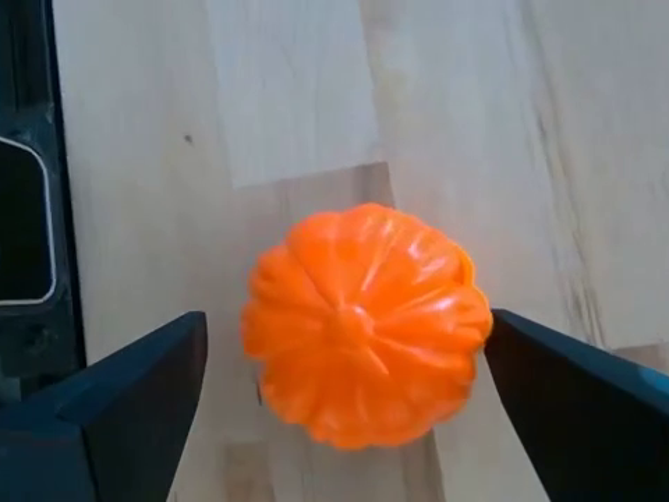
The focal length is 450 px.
- What's the distance between the surface at (365, 257) and the surface at (259, 69)? [metres]
- 0.075 meters
- What distance separates the surface at (10, 363) from the surface at (467, 140)? [metres]
- 0.144 meters
- What is the distance between the camera and the surface at (467, 140)? [metres]
- 0.125 meters
- In this picture, how far from the camera is the surface at (259, 69)? [metres]
- 0.133 meters
- What's the camera-distance offset of the surface at (10, 363) beyond the surface at (365, 257)? [metres]
- 0.033 meters
